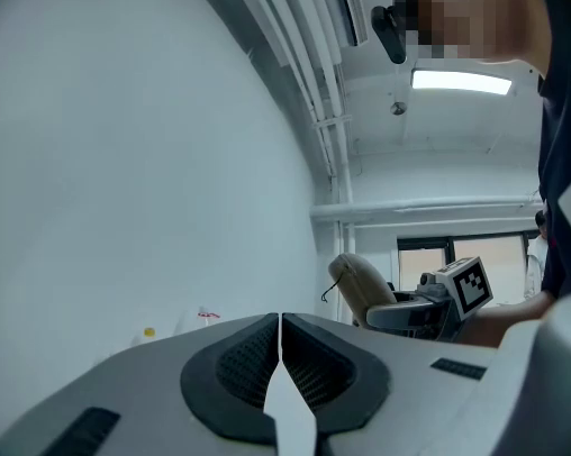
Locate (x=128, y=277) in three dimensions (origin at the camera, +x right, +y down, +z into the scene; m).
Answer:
(-0.430, 0.137, 0.352)

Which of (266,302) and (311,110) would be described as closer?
(266,302)

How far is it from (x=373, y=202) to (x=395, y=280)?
3.661 feet

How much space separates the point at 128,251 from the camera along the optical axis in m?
0.361

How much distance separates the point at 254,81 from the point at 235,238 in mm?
1197

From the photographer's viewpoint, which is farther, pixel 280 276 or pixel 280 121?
pixel 280 121

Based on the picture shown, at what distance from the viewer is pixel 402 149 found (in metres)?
2.379

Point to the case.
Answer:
(360, 282)

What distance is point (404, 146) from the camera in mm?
2382

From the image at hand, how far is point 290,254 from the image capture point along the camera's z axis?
1.500 m

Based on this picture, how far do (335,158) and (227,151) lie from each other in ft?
6.558

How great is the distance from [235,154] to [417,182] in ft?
8.694

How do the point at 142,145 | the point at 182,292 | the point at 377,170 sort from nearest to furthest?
the point at 142,145, the point at 182,292, the point at 377,170

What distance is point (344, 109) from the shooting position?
179.7 centimetres

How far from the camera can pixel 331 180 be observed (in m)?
2.511

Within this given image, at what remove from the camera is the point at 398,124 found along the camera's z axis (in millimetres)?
2104

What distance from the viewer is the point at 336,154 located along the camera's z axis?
2.316m

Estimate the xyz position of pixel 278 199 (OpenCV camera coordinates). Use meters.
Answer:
(-0.057, -0.225, 1.314)
